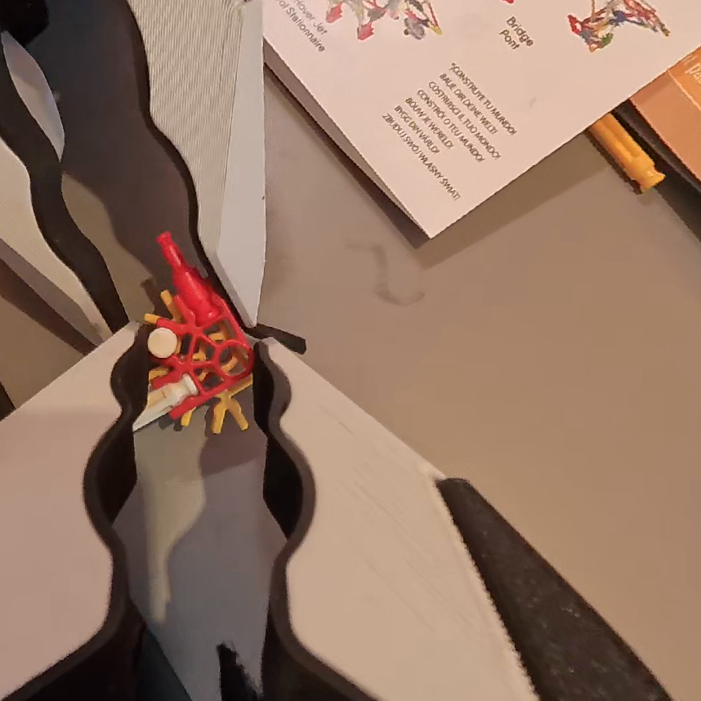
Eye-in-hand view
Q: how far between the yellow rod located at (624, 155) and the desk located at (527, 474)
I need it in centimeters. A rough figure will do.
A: roughly 9 centimeters
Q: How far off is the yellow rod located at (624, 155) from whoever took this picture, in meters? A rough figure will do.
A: roughly 0.21 meters
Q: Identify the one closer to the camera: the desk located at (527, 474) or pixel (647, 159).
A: the desk located at (527, 474)
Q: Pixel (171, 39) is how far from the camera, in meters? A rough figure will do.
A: roughly 0.12 meters
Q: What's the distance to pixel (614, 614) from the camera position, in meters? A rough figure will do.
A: roughly 0.17 meters
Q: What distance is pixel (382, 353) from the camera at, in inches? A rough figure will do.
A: roughly 7 inches
